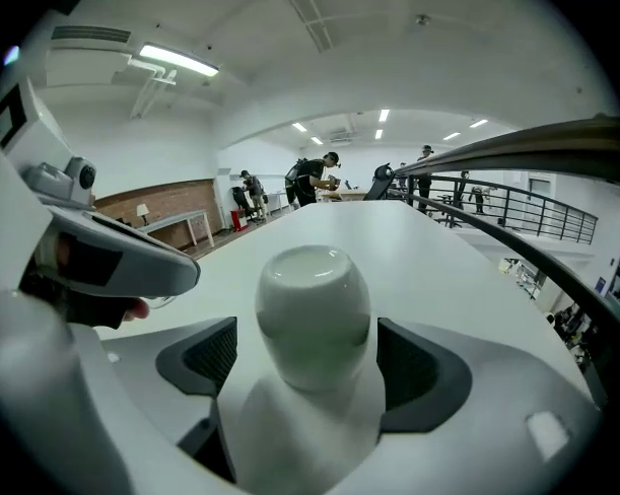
Q: Where in the image do you see the cup, and how far from the camera (in m)?
A: [314, 292], 0.07m
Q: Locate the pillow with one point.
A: not in the image
